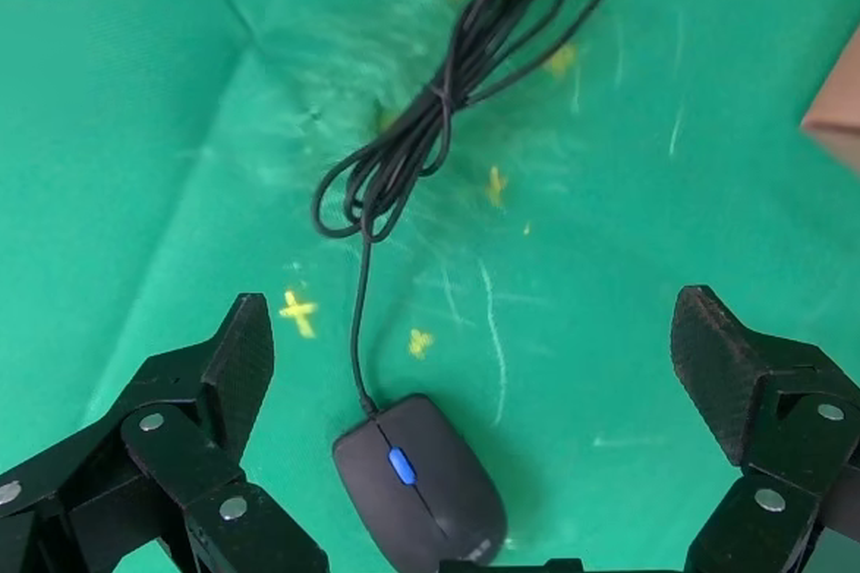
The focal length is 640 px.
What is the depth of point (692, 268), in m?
0.317
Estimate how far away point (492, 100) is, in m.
0.259
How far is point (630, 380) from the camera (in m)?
0.329
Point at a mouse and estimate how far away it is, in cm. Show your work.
Pixel: (415, 479)
Endpoints: (368, 530), (476, 457)
Size in the image = √((476 - 368)² + (530 - 457)²) = 130 px
Actual size ≈ 5.9 cm
Depth = focal length · actual size / size in the image = 640 · 5.9 / 130 = 29.0 cm
